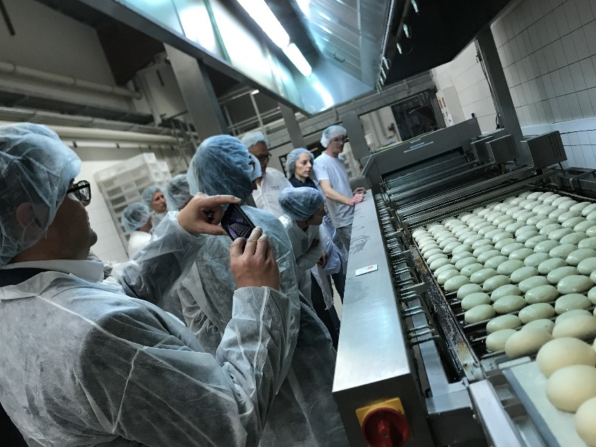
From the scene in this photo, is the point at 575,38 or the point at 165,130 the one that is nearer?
the point at 575,38

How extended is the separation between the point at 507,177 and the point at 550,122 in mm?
1567

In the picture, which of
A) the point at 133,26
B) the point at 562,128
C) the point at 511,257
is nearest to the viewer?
the point at 133,26

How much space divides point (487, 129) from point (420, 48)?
3210 millimetres

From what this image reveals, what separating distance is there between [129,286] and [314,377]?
0.80 meters

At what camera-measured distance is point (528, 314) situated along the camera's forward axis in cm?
141

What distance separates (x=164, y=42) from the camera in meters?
2.00

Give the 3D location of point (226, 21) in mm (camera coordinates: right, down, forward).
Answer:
(-431, -1210, 2827)

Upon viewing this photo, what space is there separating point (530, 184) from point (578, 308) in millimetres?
1595

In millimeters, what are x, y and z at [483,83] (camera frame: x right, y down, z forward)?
(2040, -1546, 5296)

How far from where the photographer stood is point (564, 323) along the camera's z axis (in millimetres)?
1209

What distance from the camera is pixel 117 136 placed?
7.14 m

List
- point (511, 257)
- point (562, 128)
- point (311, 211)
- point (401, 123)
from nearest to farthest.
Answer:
1. point (511, 257)
2. point (311, 211)
3. point (562, 128)
4. point (401, 123)

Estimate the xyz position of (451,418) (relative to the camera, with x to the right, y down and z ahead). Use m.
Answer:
(0.29, 0.37, 0.90)

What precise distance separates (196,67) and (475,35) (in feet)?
5.53

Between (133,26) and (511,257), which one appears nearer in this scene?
(133,26)

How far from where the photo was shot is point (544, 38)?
3421mm

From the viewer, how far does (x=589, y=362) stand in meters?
1.04

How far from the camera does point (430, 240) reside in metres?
2.53

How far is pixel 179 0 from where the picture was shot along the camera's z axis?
195 cm

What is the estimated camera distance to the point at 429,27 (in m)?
2.67

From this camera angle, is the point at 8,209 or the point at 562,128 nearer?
the point at 8,209

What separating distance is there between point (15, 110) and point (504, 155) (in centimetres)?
457
